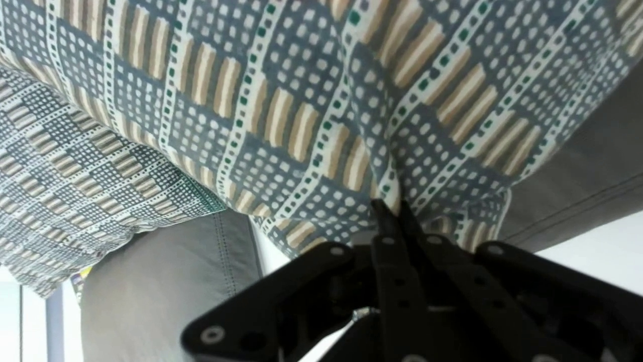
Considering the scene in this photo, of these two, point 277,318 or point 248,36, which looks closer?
point 277,318

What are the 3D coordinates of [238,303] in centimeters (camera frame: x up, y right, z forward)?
(-3.1, -2.2, 9.5)

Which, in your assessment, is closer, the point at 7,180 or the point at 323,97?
the point at 323,97

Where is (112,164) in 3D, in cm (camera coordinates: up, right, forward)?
(2.7, -30.0, 52.5)

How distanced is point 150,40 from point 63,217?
52.4 centimetres

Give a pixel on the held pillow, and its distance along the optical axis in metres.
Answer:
[301,115], 0.164 metres

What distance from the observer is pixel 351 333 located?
0.289 feet

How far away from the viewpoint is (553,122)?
16.4 cm

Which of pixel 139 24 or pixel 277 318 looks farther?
pixel 139 24

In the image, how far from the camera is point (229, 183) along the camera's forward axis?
0.627ft

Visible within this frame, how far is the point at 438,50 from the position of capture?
0.144m

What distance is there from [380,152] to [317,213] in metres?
0.048

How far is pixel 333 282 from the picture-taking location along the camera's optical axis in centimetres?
11.6

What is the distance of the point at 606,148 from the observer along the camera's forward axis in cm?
27.0

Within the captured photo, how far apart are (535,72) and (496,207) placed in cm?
6.3

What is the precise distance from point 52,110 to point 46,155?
6.5 cm

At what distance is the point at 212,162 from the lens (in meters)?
0.188

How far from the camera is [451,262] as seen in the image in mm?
109
